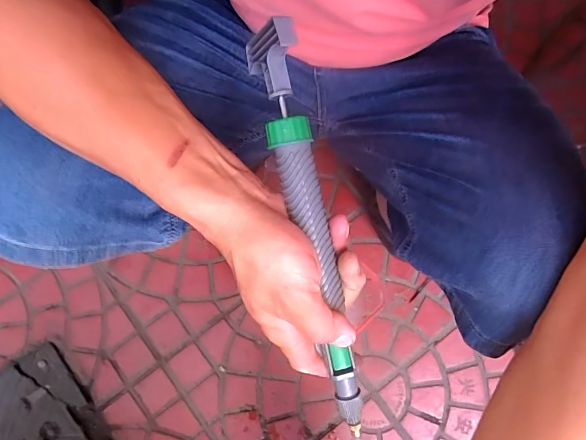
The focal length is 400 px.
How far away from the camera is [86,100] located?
0.276 m

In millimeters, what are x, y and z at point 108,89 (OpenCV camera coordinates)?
(-125, -89, 283)

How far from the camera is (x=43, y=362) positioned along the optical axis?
0.677 m

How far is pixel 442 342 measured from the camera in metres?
0.649

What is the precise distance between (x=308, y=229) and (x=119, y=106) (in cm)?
15.3

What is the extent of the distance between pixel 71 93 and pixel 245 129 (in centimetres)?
19.0

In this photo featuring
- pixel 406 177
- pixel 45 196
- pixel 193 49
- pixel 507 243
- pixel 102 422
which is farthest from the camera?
pixel 102 422

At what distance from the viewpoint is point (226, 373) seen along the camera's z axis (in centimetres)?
66.5

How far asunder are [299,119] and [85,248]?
0.714 feet

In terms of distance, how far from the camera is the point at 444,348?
648 millimetres

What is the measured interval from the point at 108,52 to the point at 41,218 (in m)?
0.135

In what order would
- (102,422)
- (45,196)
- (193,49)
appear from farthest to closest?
(102,422), (193,49), (45,196)

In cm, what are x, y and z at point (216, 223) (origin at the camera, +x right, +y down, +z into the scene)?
(-4.9, 0.2, 26.4)

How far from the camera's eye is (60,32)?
0.283 m

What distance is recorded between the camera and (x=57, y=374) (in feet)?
2.212

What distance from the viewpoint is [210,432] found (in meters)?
0.651

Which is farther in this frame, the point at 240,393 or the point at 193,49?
the point at 240,393

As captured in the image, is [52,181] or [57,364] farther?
[57,364]

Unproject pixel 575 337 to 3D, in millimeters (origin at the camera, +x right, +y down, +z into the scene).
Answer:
(164, 68, 225)

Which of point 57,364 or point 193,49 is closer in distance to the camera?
point 193,49

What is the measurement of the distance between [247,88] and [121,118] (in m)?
0.186

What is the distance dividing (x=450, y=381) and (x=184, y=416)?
43.6cm

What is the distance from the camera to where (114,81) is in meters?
0.287
